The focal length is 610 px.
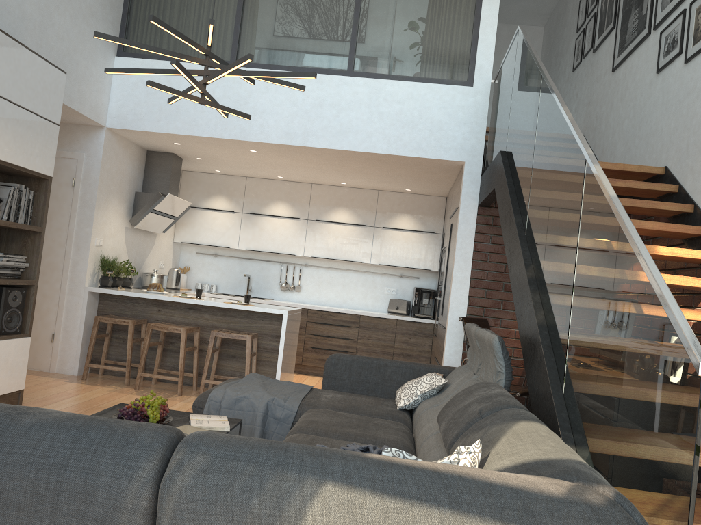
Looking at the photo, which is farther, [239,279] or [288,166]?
[239,279]

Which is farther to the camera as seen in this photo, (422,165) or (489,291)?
(422,165)

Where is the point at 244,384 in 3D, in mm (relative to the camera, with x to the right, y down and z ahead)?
(-673, 778, 3865)

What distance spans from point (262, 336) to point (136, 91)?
2660 mm

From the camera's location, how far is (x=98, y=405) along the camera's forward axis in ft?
15.5

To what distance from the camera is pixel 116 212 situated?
6.26 meters

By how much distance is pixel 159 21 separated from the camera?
279 centimetres

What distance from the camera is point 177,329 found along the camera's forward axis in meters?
5.43

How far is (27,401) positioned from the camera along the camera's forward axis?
4577 millimetres

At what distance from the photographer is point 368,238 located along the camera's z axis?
7.70 m

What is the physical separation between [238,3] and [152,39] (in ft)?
3.01

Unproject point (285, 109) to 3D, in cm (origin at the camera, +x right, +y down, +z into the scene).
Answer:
(-62, -145, 573)

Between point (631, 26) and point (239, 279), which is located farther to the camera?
point (239, 279)

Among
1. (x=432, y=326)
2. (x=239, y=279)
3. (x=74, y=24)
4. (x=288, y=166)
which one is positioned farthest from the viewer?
(x=239, y=279)

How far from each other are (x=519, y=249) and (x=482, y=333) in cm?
51

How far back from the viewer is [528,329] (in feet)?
9.51

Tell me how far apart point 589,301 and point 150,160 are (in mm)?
5732

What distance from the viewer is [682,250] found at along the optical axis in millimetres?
3416

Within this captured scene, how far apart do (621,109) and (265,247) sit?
14.4 ft

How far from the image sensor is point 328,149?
5.71 m

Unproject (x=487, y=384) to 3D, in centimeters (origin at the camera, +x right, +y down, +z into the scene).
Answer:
(63, 57, 281)

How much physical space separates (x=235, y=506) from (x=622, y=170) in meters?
4.07

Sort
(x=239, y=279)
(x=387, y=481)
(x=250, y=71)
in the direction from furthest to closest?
(x=239, y=279)
(x=250, y=71)
(x=387, y=481)
